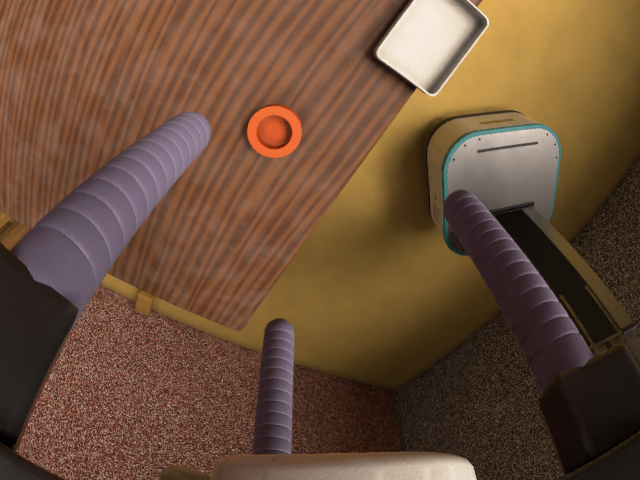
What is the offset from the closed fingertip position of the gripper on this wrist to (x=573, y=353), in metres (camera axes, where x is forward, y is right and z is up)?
(-0.086, 0.065, -0.032)

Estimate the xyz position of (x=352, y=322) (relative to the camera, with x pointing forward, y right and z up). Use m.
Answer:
(1.708, 0.181, -0.460)

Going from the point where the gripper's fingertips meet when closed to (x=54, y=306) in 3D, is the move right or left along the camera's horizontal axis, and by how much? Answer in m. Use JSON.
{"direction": "left", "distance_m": 0.033}

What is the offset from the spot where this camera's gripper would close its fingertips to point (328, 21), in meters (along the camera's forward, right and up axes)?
(0.156, 0.013, 0.243)

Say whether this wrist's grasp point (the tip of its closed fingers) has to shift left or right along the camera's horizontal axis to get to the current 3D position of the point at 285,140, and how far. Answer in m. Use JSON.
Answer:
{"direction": "left", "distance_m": 0.040}

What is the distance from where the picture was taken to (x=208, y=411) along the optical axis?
137.6 cm

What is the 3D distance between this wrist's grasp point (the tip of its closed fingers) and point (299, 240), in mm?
331

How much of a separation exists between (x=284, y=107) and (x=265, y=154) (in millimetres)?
64

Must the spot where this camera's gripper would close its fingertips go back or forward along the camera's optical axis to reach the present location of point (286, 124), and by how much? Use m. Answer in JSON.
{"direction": "forward", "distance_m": 0.229}

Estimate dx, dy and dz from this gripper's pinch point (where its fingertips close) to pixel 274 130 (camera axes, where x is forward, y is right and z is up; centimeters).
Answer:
(23.2, -5.3, 13.1)

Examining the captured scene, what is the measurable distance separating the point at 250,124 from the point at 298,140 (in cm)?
6.1

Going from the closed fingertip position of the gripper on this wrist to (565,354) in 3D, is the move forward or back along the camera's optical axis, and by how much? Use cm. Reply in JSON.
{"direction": "back", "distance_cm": 8.5}

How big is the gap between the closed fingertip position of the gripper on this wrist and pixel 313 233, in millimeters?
1216

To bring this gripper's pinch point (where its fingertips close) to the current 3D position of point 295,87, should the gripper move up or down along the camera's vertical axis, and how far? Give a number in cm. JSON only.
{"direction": "up", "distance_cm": 17.6}

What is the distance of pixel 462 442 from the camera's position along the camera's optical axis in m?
1.479

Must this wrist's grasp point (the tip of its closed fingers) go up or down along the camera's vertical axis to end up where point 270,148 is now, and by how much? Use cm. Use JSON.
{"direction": "up", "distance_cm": 10.8}

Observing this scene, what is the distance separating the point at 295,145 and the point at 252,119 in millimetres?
61

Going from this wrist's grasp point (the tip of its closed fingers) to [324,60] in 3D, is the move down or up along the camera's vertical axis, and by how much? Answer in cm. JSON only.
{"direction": "up", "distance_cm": 20.3}

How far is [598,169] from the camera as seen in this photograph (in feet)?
3.828

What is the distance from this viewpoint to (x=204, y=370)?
1.545 metres
